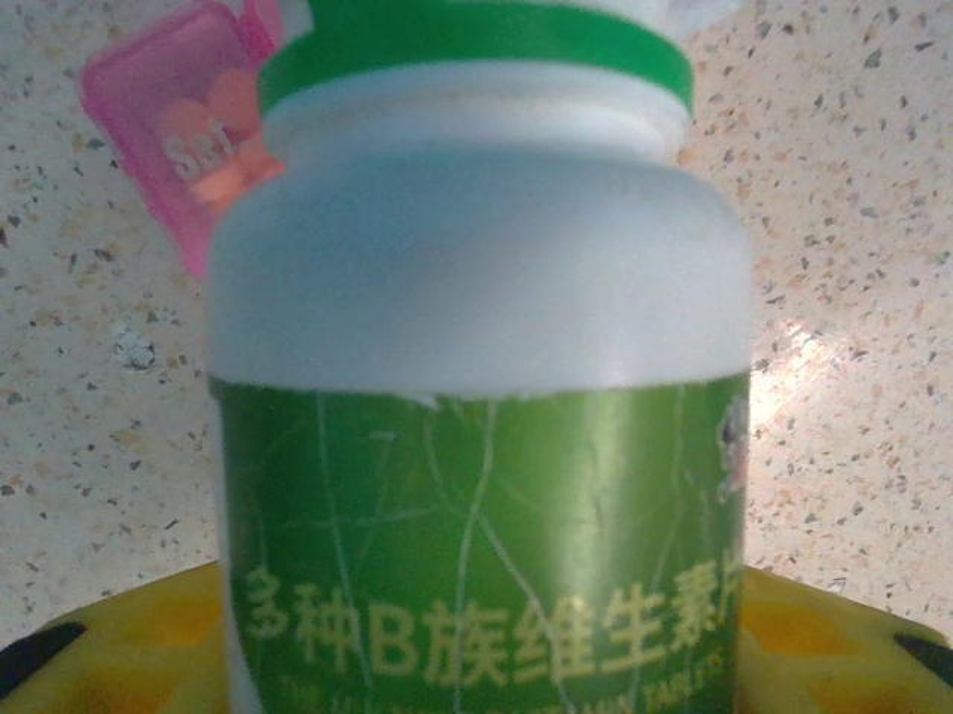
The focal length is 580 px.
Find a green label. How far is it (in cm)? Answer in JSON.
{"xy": [441, 554], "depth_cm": 4.5}
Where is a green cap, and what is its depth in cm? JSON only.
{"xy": [359, 36], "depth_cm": 4.8}
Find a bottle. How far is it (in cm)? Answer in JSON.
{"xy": [481, 304], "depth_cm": 4.4}
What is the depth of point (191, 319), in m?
0.119
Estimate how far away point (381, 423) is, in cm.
4.4
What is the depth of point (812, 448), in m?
0.139
